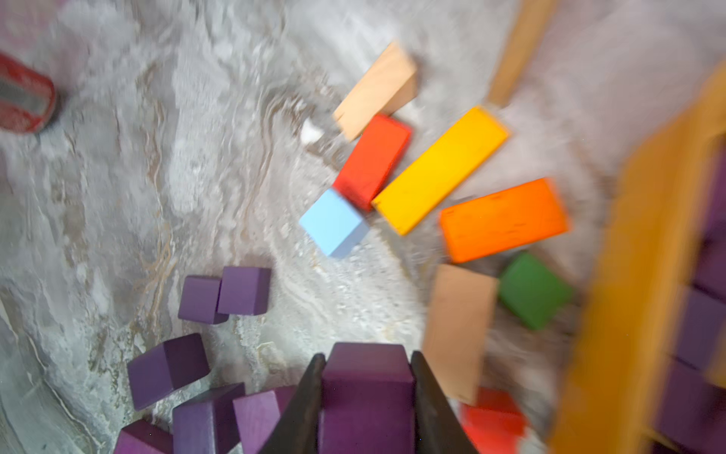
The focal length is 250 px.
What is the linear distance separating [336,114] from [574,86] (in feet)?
0.55

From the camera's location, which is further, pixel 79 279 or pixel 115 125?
pixel 115 125

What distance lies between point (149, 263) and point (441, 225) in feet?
0.78

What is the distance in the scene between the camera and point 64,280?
0.23 metres

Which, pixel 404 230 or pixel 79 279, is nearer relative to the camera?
pixel 404 230

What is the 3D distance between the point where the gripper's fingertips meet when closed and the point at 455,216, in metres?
0.09

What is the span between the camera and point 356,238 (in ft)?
0.56

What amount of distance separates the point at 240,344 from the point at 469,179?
0.20m

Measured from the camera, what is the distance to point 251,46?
23.7cm

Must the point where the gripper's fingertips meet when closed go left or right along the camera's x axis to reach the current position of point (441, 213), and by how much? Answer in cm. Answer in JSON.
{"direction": "right", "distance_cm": 4.4}

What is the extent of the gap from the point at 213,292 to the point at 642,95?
0.31 metres

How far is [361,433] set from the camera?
76mm

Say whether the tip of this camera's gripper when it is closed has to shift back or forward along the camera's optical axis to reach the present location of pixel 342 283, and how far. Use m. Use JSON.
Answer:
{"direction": "forward", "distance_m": 0.083}

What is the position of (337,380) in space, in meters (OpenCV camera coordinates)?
(-0.008, 0.045, 0.077)

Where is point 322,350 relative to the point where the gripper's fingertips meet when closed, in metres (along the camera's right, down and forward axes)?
(-0.028, 0.030, 0.077)

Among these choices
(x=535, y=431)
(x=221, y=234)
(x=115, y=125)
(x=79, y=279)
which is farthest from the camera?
(x=115, y=125)

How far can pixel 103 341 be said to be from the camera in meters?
0.21

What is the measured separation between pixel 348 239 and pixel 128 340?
0.662ft

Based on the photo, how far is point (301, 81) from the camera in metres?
0.22

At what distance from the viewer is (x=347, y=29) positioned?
218 mm

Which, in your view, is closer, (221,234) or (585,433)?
(585,433)

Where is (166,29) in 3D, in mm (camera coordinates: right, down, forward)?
(-205, -187, 265)

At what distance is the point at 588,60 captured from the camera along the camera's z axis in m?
0.17

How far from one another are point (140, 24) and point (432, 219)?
1.189ft

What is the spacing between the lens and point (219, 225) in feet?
0.68

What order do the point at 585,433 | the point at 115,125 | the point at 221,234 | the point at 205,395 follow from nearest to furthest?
the point at 585,433 → the point at 205,395 → the point at 221,234 → the point at 115,125

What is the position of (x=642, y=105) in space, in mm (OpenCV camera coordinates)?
(177, -69, 161)
